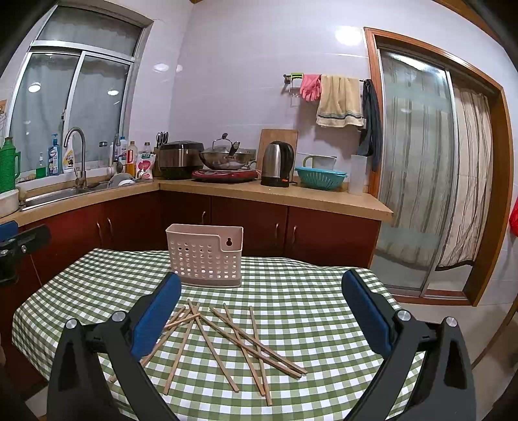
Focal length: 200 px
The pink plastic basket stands 14.2 centimeters high.
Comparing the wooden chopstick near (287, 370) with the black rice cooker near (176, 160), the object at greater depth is the black rice cooker.
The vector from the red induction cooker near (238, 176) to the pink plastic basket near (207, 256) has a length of 64.5 centimeters.
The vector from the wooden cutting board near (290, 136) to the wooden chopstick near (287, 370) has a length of 123.8 centimeters.
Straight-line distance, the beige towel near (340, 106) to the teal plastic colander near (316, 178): 50.9 centimeters.
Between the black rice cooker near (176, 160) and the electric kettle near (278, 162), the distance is 59.9 centimeters.
